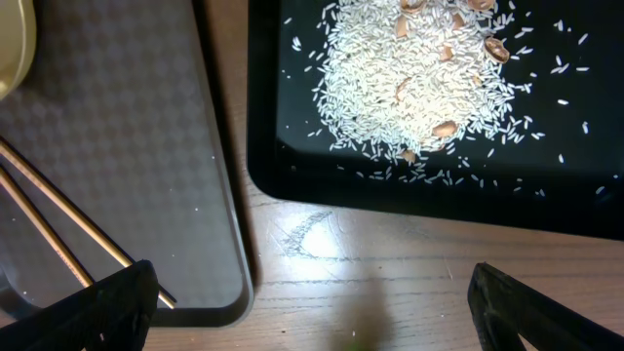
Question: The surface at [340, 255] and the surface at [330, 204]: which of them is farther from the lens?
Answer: The more distant is the surface at [340, 255].

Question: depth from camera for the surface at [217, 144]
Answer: Maybe 10.1 inches.

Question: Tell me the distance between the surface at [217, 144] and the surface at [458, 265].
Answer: 8.8 inches

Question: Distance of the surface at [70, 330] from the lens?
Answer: Roughly 2.5 inches from the viewpoint.

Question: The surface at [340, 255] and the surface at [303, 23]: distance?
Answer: That's roughly 7.4 inches.

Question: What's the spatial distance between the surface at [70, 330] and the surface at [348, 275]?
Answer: Best guess: 9.5 inches.

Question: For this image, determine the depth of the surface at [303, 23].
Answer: Roughly 8.7 inches from the viewpoint.

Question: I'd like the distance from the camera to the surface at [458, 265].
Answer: 10.4 inches, roughly.

